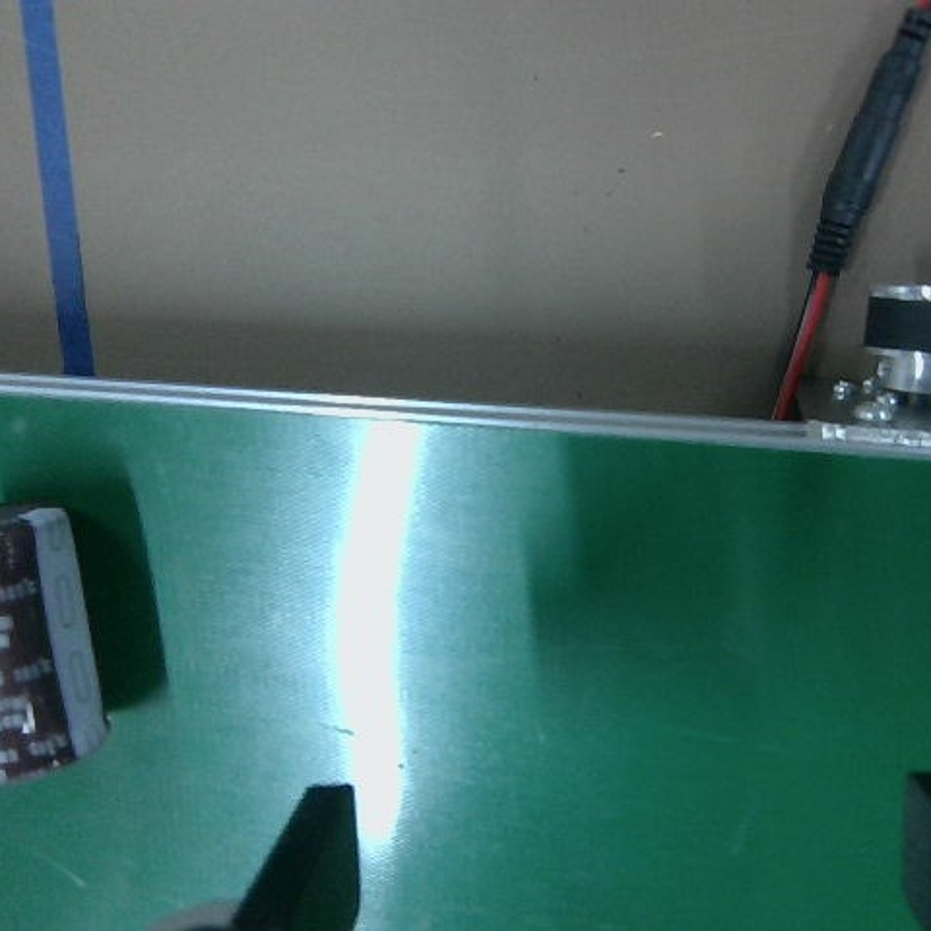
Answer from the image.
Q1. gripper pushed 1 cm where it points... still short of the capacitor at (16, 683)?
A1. Yes

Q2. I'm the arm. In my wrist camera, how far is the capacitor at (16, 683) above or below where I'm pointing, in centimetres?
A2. 1.3 cm up

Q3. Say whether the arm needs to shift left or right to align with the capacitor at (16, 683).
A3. Left

